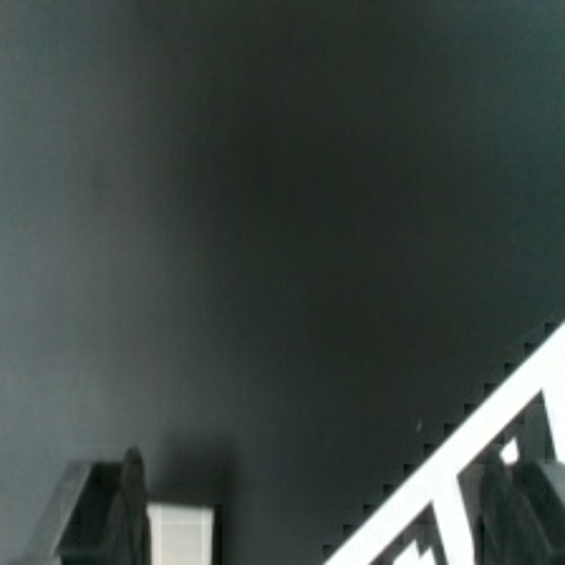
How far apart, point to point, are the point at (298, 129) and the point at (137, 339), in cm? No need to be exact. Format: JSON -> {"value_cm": 8}
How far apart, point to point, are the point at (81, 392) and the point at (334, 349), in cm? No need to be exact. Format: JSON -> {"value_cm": 11}
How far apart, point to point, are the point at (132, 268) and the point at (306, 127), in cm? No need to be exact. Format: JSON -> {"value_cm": 8}
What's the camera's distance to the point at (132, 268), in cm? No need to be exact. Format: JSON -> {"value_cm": 16}
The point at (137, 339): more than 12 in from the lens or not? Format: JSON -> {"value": false}
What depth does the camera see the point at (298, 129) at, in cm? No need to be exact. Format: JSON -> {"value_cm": 17}
